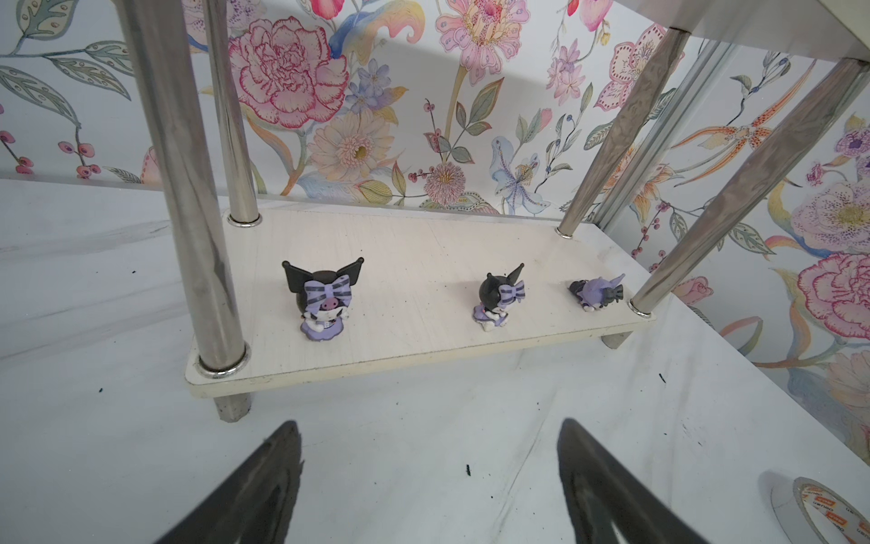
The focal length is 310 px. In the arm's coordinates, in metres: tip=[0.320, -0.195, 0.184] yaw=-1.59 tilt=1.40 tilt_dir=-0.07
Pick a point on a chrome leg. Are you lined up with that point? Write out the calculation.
Chrome leg: pixel (738, 195)
Going straight down, the gripper lands: below the image
Offset right in the image ~ 0.312 m
Offset up in the image ~ 0.234 m
Image right, in the arm's axes = (cos(yaw), sin(yaw)) = (cos(-1.59), sin(-1.59)) = (-0.019, -1.000)
Image up, in the arm's axes = (-sin(yaw), cos(yaw)) = (1.000, -0.019)
Move = offset right * image right + offset up * image up = 0.312 * (-0.019, -1.000) + 0.234 * (1.000, -0.019) = (0.228, -0.316) m
Goal = tip + move = (0.320, -0.195) + (0.228, -0.316) = (0.548, -0.511) m
Distance to move = sqrt(0.228**2 + (-0.316)**2) = 0.390 m
Lined up (within 0.02 m)? 0.390 >= 0.02, so no
